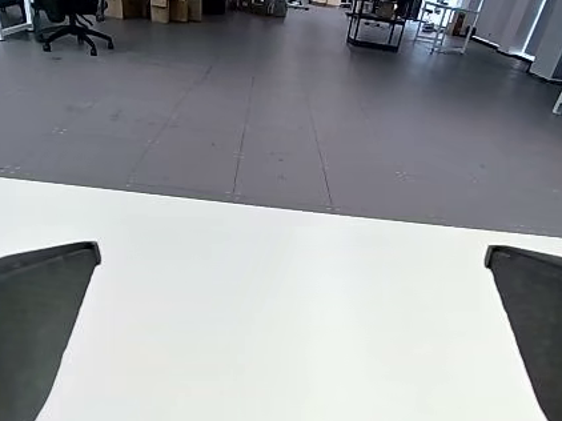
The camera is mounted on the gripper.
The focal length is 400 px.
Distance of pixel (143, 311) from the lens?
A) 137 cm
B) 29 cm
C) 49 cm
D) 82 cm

B) 29 cm

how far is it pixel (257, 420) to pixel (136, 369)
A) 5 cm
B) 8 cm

B) 8 cm

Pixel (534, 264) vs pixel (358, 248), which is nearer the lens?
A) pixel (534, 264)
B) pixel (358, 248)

A) pixel (534, 264)

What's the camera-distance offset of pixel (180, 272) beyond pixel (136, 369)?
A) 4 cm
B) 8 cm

B) 8 cm

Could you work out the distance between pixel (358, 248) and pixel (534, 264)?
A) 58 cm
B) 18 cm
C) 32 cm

C) 32 cm

